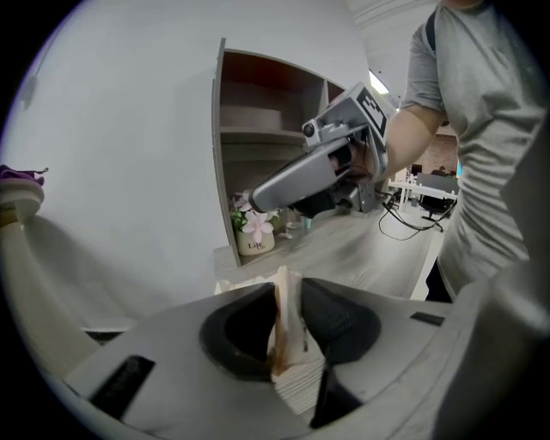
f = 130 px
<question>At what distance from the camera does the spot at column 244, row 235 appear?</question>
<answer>14.0 inches</answer>
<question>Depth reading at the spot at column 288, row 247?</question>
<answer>16.0 inches</answer>
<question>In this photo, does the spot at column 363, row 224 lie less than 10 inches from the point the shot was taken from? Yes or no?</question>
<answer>no</answer>
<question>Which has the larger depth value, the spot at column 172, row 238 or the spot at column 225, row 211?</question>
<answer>the spot at column 172, row 238</answer>
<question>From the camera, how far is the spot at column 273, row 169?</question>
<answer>16.7 inches</answer>
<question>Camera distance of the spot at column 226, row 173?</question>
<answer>14.2 inches</answer>
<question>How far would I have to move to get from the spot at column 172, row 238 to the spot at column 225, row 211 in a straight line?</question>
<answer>9.8 inches</answer>
